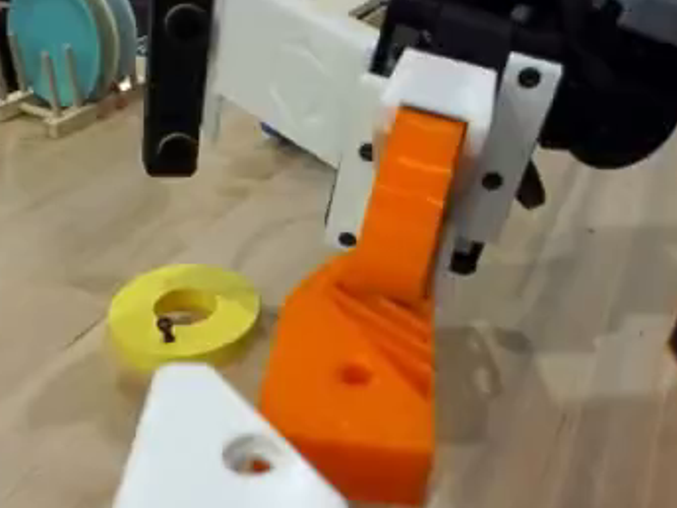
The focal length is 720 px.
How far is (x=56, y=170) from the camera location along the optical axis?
596 millimetres

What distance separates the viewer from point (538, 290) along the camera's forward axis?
0.477 metres

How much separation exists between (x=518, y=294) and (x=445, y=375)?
0.098 metres

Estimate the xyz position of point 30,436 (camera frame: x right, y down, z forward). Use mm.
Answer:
(-157, 93, 362)

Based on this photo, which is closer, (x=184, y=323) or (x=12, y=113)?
(x=184, y=323)

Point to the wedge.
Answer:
(359,381)

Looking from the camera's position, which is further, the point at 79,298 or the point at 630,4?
the point at 79,298

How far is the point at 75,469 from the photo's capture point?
34.7 cm

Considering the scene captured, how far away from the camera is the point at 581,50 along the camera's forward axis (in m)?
0.280

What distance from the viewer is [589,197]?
585mm

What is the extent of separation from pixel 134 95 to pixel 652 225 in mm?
493

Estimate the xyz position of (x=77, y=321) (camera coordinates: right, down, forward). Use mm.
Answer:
(-160, 42, 439)

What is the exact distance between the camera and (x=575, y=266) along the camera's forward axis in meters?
0.503

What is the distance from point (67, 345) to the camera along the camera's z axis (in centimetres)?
42.0

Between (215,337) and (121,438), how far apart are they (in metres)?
0.076

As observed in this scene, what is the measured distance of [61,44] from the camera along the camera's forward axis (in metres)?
0.656

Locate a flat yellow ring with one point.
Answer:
[184, 312]

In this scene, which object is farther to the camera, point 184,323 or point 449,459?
point 184,323

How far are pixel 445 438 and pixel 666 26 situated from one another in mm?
216
